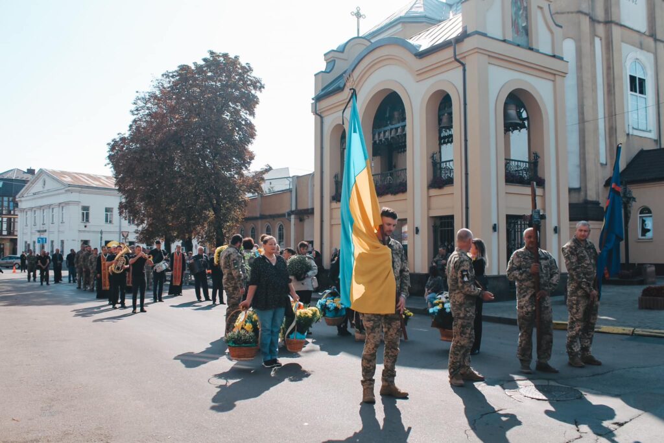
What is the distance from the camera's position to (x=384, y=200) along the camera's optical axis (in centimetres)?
1961

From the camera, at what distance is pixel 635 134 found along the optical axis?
26.5m

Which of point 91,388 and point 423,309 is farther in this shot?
point 423,309

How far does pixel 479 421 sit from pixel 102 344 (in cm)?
689

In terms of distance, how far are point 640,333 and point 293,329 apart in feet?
21.8

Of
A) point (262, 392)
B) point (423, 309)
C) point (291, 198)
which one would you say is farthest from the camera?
point (291, 198)

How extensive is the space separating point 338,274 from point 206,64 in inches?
856

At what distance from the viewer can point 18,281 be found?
3125 centimetres

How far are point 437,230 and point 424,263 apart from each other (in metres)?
1.25

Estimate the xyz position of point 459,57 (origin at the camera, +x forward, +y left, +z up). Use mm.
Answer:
(16625, -4116, 5299)

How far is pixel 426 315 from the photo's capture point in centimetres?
1379

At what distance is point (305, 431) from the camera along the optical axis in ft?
15.6

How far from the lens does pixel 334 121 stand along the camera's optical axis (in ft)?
74.2

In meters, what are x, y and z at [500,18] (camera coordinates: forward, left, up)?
(17.00, -5.56, 6.70)

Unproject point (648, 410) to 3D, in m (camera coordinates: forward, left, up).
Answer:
(5.29, -3.25, -1.94)

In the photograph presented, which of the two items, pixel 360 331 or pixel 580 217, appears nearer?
pixel 360 331

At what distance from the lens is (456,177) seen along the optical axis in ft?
54.4

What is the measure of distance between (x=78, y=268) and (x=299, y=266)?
18620 mm

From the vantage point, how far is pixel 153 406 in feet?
18.1

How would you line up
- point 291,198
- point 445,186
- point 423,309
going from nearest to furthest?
point 423,309 < point 445,186 < point 291,198

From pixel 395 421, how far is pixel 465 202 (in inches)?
476

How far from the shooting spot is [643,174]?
24219 millimetres

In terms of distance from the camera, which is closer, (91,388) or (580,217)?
(91,388)
